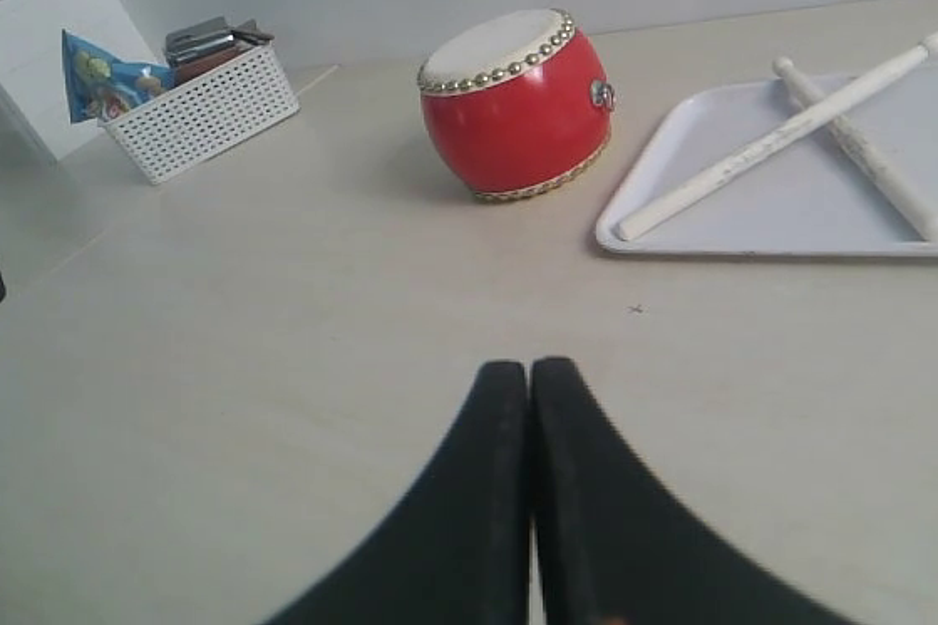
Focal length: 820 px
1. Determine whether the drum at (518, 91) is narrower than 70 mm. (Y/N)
N
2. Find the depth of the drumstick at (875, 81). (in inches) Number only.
20.0
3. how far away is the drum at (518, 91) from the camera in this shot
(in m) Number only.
0.565
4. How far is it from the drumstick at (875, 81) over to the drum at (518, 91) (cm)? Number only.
22.5
